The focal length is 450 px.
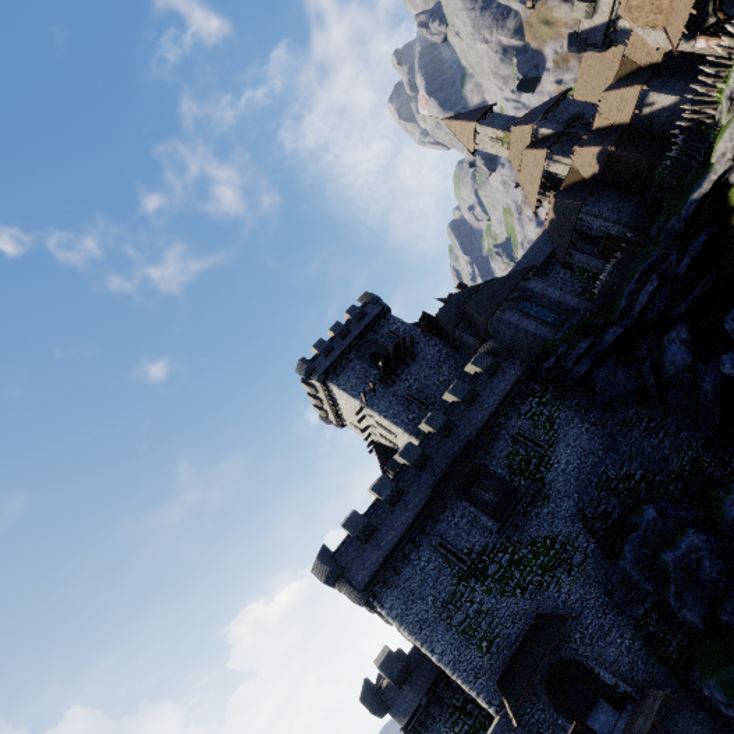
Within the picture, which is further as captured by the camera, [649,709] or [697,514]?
[697,514]

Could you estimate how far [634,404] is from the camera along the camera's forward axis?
3041cm

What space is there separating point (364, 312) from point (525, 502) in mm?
24384

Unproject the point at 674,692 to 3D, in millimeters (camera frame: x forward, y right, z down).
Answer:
(22275, 15478, 16403)

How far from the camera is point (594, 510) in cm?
2740

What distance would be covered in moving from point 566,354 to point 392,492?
16.0 m

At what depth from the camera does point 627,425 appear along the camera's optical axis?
2992 cm

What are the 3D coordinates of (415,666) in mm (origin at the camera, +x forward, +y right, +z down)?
(27987, 3172, 19274)

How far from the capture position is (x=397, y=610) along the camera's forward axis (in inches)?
1024

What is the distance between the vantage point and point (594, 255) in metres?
40.5

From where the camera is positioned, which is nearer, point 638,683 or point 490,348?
point 638,683

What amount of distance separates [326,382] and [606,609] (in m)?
27.6

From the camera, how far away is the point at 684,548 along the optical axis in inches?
886

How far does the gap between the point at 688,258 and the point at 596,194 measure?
11.2 metres

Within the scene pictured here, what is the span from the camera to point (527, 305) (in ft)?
122

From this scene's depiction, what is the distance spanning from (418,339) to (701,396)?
73.5 ft

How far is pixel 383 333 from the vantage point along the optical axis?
4454 centimetres

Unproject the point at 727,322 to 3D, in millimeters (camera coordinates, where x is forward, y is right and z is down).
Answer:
(25536, 20006, -2406)

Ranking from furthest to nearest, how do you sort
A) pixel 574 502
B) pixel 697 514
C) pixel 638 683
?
pixel 574 502, pixel 697 514, pixel 638 683

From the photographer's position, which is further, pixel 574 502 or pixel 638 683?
pixel 574 502

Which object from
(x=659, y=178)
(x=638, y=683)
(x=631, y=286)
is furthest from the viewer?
(x=659, y=178)

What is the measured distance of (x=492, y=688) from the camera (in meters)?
23.4

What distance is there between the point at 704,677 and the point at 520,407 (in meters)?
16.9
